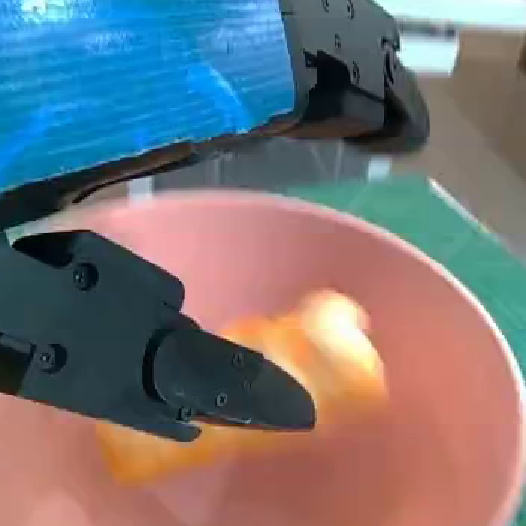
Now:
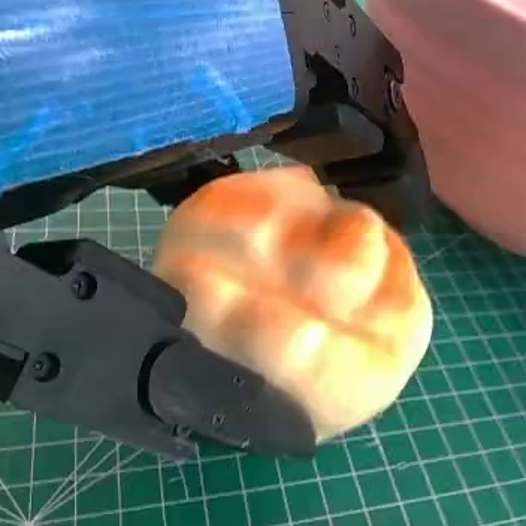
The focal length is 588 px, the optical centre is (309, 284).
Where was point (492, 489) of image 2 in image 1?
out of view
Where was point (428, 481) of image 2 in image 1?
out of view
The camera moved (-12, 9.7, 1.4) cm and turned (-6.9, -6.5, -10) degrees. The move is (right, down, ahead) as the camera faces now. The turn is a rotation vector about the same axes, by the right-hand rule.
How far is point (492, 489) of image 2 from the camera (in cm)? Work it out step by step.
Match in image 1: out of view, so can't triangulate
Estimated depth ≈ 15.3 cm
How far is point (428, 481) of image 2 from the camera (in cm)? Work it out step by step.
Match in image 1: out of view, so can't triangulate
Estimated depth ≈ 15.0 cm
